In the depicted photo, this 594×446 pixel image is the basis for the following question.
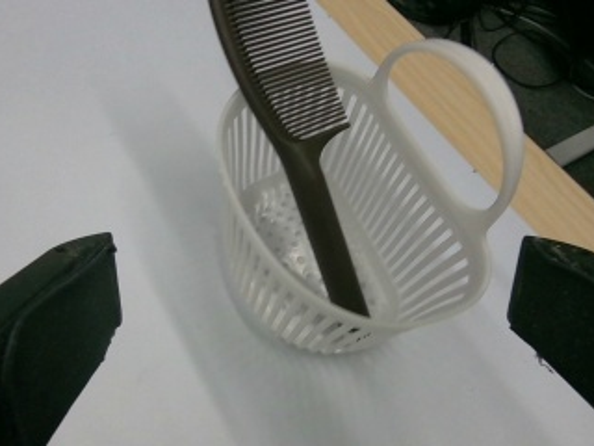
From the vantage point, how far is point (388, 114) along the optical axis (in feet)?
0.676

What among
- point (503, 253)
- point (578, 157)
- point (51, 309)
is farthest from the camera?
point (578, 157)

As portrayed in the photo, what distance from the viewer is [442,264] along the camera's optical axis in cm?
19.1

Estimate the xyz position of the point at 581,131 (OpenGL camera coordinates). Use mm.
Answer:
(913, 295, -1326)

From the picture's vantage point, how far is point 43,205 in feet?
0.807

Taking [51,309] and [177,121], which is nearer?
[51,309]

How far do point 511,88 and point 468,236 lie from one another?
4.728 ft

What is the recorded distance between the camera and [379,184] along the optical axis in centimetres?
22.9

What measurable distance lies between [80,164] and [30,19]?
0.508ft

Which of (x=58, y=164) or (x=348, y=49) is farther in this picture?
(x=348, y=49)

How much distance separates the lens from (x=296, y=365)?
0.226 meters

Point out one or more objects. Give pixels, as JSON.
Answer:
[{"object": "dark comb", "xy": [301, 140]}]

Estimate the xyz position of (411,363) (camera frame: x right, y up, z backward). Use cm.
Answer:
(6.6, -8.2, -23.7)

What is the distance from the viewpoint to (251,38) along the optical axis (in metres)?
0.157

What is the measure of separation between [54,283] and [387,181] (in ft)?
0.611

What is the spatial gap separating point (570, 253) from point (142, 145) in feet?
0.859

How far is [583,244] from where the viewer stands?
0.325 metres

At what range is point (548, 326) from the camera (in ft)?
0.282
